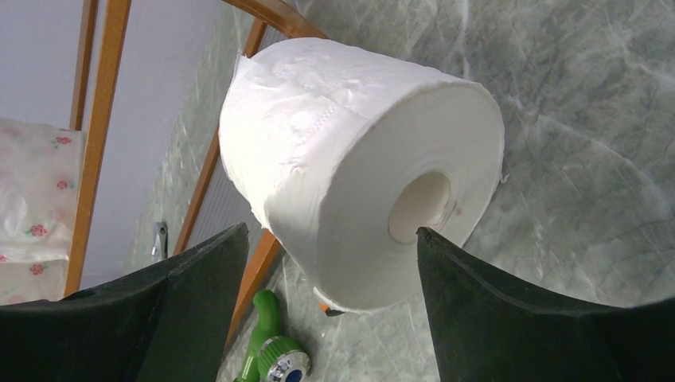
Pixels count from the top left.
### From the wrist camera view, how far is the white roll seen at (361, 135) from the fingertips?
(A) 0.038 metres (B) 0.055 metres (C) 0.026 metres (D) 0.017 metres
(B)

